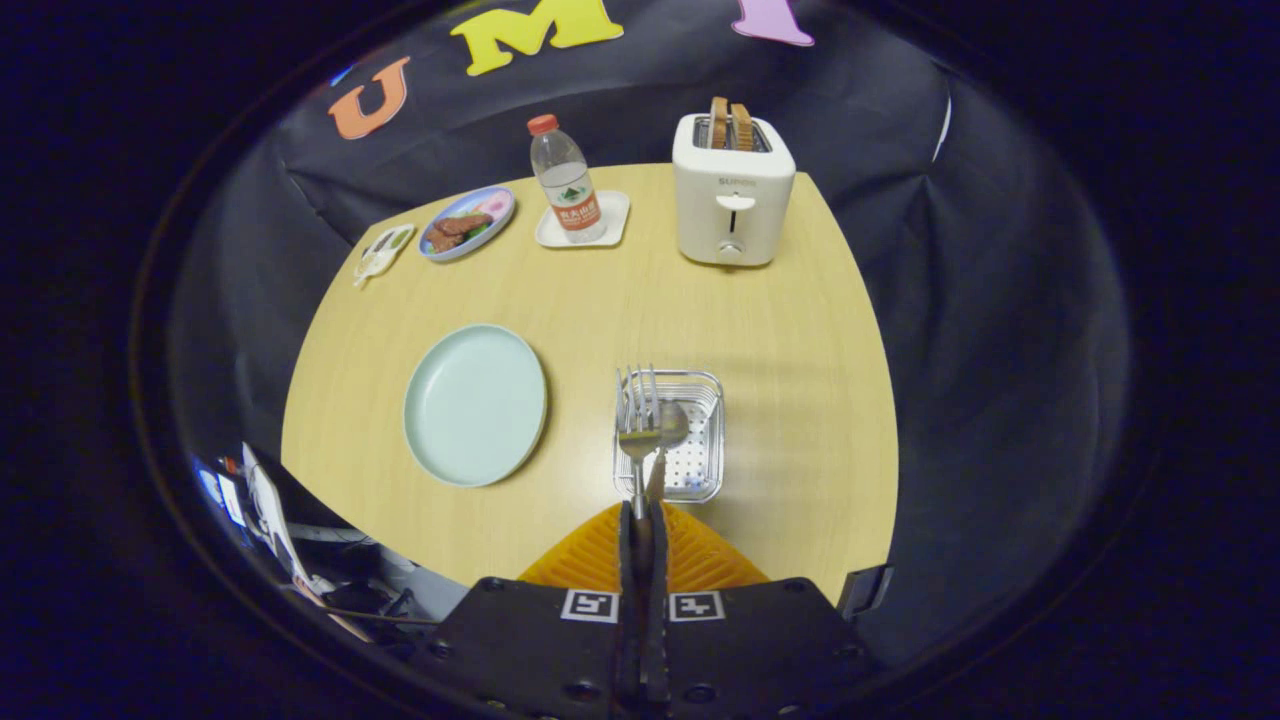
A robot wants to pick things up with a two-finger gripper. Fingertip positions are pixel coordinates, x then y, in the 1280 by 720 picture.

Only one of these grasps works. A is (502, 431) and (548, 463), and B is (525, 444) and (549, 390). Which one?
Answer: A

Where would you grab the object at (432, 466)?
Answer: [[505, 399], [564, 381]]

